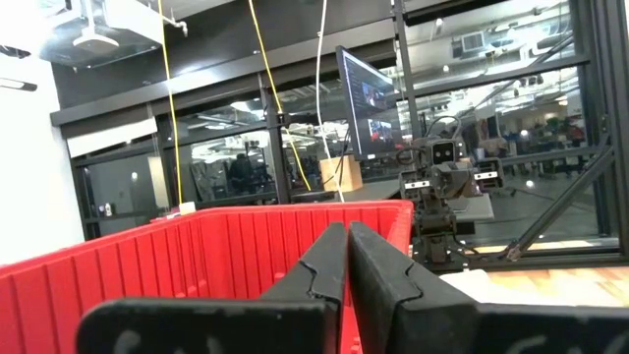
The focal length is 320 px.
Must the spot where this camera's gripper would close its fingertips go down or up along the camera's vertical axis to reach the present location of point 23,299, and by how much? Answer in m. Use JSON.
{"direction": "down", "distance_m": 0.119}

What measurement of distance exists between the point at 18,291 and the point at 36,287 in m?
0.02

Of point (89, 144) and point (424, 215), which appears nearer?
point (424, 215)

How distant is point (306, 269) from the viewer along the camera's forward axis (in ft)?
0.23

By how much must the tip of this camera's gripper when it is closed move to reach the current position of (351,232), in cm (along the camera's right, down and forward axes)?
(0.0, -0.4, -1.5)

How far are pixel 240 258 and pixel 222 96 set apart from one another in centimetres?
338.9

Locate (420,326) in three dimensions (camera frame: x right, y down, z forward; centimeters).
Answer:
(1.6, 2.3, 4.9)

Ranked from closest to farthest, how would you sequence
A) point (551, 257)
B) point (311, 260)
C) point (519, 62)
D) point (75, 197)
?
point (311, 260) < point (551, 257) < point (519, 62) < point (75, 197)

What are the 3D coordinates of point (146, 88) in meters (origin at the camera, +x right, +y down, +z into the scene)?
(-2.165, -1.157, 4.013)

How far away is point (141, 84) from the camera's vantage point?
12.974 ft

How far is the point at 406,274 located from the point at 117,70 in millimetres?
4897

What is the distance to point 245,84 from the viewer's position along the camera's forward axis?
3.60 metres

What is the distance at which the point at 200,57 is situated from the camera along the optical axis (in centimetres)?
346.1

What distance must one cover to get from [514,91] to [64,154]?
540.3 centimetres

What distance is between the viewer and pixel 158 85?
3.96 meters

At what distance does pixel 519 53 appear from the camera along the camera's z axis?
2.80m

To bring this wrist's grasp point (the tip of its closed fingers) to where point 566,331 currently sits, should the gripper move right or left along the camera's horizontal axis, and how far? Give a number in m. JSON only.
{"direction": "right", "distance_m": 0.018}

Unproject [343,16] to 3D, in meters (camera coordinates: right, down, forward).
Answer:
(0.210, -1.319, 2.549)

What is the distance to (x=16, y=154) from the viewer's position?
12.223 ft

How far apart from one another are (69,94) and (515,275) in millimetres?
5236

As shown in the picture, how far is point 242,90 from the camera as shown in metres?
3.60

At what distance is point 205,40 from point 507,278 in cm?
362.3

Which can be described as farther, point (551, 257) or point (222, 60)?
point (222, 60)

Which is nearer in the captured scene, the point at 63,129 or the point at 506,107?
the point at 506,107

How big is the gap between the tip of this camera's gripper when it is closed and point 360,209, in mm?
485

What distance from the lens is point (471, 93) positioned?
3012 mm

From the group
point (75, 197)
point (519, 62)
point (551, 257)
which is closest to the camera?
point (551, 257)
